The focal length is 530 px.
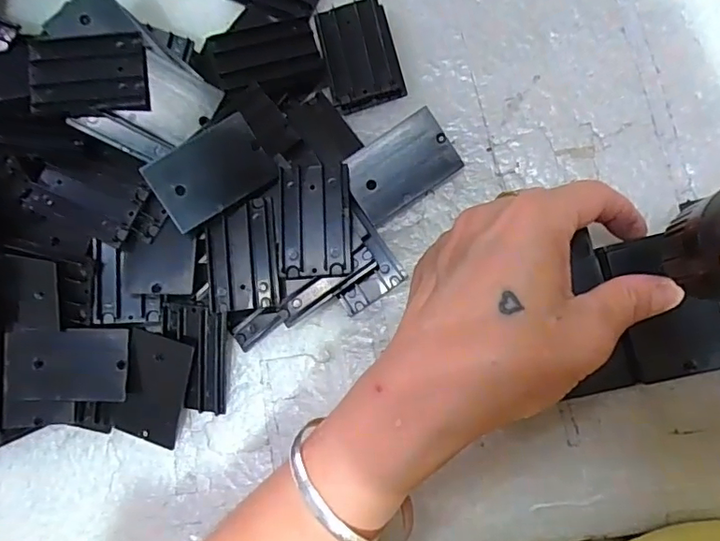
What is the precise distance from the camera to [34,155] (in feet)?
0.87

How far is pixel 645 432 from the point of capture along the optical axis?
238 mm

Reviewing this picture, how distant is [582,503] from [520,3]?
0.815 ft

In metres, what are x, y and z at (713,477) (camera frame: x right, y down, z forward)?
(0.156, 0.091, 0.232)

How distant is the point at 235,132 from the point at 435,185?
0.335 ft

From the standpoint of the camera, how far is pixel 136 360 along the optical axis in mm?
271

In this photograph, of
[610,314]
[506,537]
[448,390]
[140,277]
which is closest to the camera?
[448,390]

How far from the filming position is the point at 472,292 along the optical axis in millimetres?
182

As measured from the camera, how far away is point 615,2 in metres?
0.27

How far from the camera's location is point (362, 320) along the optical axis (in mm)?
266

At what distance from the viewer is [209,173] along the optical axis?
0.25 m

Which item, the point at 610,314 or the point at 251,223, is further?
the point at 251,223

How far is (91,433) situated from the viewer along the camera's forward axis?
0.916 ft

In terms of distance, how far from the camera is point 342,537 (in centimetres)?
17.9

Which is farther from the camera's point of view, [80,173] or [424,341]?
[80,173]

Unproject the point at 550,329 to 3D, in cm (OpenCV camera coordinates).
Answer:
(6.4, 2.0, 17.7)

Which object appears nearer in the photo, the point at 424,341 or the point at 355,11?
the point at 424,341

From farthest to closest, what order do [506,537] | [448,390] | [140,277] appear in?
[140,277] > [506,537] > [448,390]

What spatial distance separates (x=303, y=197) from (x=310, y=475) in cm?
13.2

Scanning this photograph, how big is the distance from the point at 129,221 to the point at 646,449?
0.866 ft

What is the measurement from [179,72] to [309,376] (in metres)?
0.17

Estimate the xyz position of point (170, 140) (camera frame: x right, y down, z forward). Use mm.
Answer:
(-95, -65, 264)

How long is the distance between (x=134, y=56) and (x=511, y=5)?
193mm
